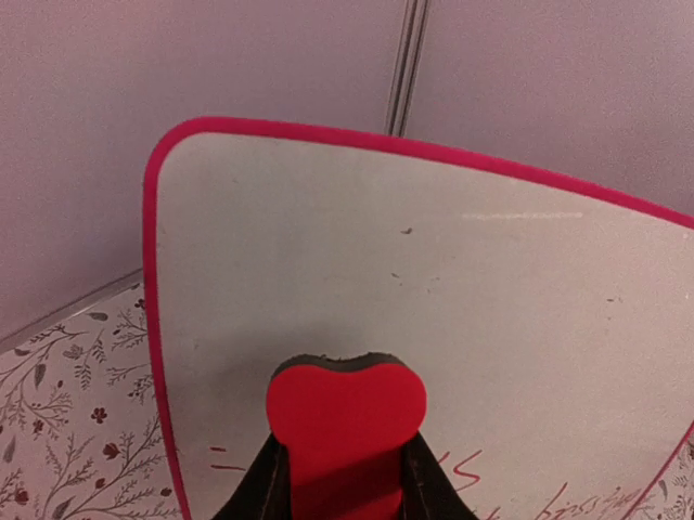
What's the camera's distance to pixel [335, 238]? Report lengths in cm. In camera coordinates, pixel [335, 238] has a depth of 12.6 centimetres.
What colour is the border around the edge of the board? The border is a deep pink.
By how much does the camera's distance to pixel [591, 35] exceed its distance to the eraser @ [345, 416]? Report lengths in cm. From the camera, pixel [591, 35] is more distant than the eraser @ [345, 416] by 31.3 centimetres.
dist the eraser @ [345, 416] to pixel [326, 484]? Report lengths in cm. Going straight from the eraser @ [345, 416] to pixel [326, 484] covers 1.9 centimetres.
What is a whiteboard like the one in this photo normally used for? It is normally used for writing or drawing with markers that can be wiped off.
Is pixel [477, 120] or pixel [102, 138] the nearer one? Between pixel [477, 120] and pixel [102, 138], the one more in the foreground is pixel [102, 138].
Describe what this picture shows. A dark gripper holds a red object with a dark layer on one side in front of a pink-edged whiteboard with some red marks on it, with a floral-patterned surface and plain pinkish panels behind.
